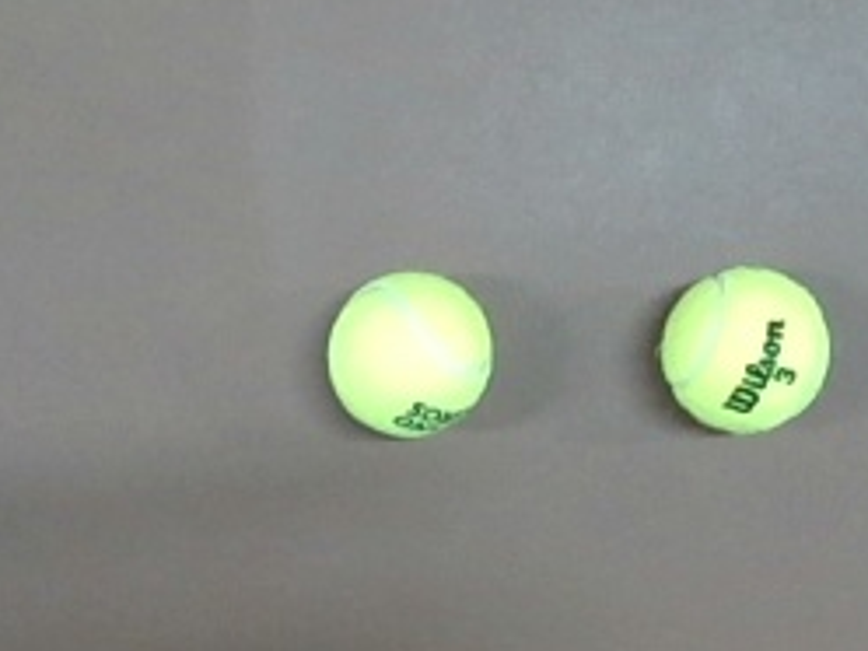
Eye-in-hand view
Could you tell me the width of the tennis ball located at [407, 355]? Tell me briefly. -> Around 0.06 metres across.
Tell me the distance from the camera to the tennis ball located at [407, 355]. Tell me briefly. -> Depth: 0.53 metres.
